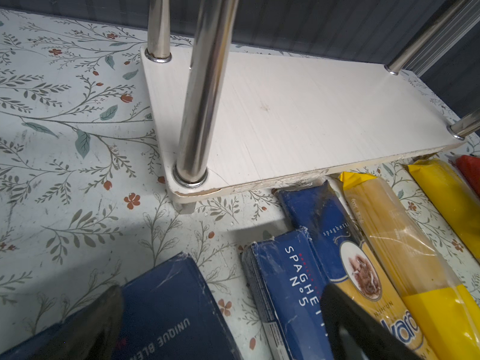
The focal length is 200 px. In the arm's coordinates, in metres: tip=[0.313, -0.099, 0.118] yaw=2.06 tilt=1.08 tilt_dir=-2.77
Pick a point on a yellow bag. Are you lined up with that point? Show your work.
Yellow bag: at (452, 321)
Where the gripper would land if lowered straight down: (208, 303)
Offset right in the image ≈ 0.257 m
Offset up in the image ≈ -0.008 m
Image right, in the arm's axes = (cos(yaw), sin(yaw)) = (cos(2.06), sin(2.06)) = (-0.470, 0.883)
Image up, in the arm's axes = (-sin(yaw), cos(yaw)) = (-0.883, -0.470)
Move = offset right * image right + offset up * image up = 0.257 * (-0.470, 0.883) + (-0.008) * (-0.883, -0.470) = (-0.114, 0.231) m
Target = tip + move = (0.313, -0.099) + (-0.114, 0.231) = (0.199, 0.132) m
Length of the move = sqrt((-0.114)^2 + 0.231^2) = 0.258 m
Lined up (within 0.02 m)? 0.258 >= 0.02, so no
